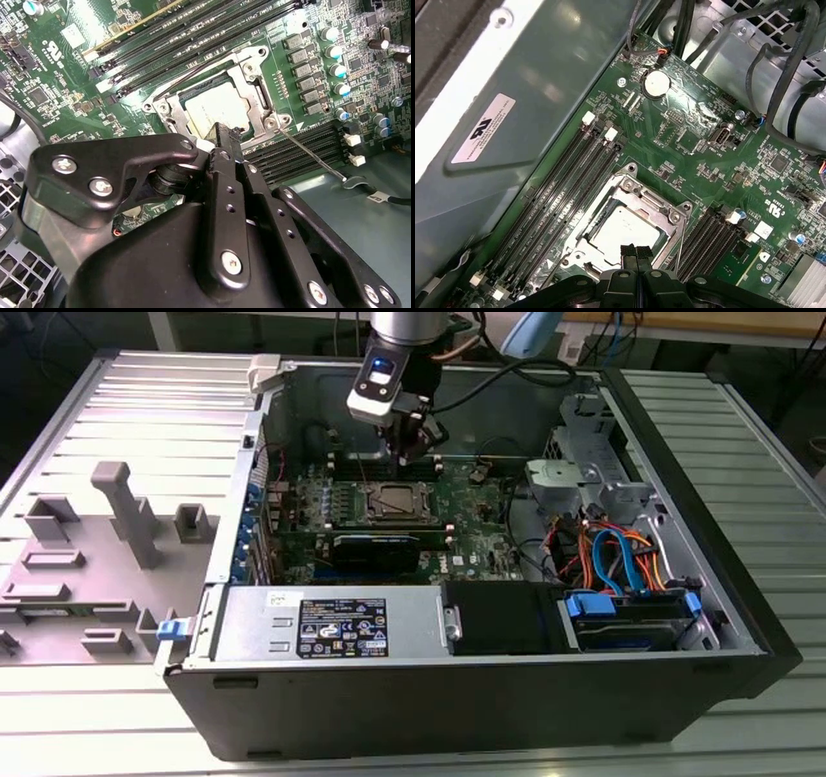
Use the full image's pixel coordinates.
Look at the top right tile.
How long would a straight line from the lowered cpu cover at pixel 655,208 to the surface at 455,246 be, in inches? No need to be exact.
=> Straight line: 6 inches.
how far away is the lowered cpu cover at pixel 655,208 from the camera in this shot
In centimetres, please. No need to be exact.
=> 20 centimetres.
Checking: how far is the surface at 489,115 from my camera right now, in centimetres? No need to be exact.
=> About 9 centimetres.
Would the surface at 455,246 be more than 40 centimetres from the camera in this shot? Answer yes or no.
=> no
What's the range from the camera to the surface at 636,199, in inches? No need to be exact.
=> Approximately 8 inches.
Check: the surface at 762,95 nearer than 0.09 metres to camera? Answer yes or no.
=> no
